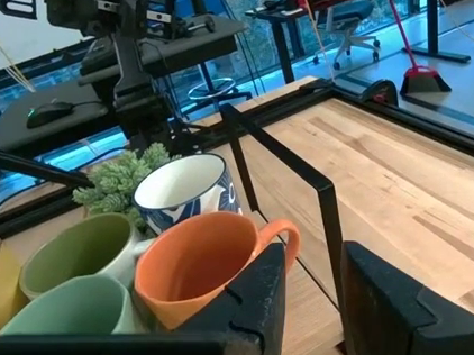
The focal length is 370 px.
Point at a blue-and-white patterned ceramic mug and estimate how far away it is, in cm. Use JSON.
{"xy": [172, 192], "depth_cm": 33.0}
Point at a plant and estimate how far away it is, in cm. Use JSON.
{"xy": [117, 176], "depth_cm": 40.3}
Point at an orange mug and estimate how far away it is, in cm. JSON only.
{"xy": [203, 251], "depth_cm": 28.7}
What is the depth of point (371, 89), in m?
0.685
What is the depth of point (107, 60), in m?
0.899
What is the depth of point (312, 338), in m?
0.283
